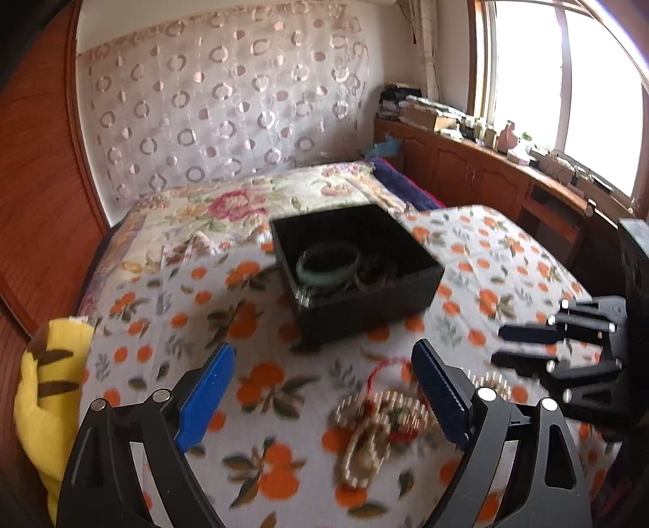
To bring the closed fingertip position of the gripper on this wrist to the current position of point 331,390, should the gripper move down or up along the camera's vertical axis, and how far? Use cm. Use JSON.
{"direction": "down", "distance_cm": 5.2}

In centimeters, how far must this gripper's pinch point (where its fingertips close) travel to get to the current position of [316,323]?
4.9

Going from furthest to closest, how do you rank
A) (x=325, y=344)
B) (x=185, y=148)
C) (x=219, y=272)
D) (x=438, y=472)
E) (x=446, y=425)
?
(x=185, y=148), (x=219, y=272), (x=325, y=344), (x=438, y=472), (x=446, y=425)

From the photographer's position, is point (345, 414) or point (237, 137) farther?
point (237, 137)

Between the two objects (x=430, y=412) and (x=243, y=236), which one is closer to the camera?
(x=430, y=412)

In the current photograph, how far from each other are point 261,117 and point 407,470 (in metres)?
2.086

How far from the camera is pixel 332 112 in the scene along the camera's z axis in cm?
174.4

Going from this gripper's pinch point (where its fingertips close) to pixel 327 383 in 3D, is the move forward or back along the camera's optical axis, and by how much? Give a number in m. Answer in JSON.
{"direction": "forward", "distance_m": 0.051}

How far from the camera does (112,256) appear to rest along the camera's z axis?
0.653m

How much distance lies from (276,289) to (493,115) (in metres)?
2.131

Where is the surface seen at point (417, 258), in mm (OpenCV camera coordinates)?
(89, -17, 225)

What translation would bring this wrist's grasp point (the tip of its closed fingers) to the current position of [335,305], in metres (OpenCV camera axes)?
(0.008, -0.015, 0.042)

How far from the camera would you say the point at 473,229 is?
347mm

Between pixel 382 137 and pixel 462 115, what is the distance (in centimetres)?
76.0

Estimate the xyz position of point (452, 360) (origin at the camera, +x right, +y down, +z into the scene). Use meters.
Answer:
(0.112, 0.073, 0.189)

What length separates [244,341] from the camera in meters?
0.209

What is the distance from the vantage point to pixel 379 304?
190 mm

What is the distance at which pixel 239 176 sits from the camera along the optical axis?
6.085 feet

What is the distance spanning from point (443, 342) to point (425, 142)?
1.752 m

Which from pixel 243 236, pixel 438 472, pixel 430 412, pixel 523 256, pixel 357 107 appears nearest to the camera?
pixel 438 472

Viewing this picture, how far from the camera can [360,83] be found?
1.627 m

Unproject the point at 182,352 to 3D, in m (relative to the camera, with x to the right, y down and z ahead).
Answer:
(-0.130, 0.070, 0.196)

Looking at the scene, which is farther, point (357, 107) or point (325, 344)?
point (357, 107)

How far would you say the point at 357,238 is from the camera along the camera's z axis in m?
0.292

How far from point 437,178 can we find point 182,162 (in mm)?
1904

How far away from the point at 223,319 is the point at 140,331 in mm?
101

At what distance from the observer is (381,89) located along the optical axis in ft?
5.648
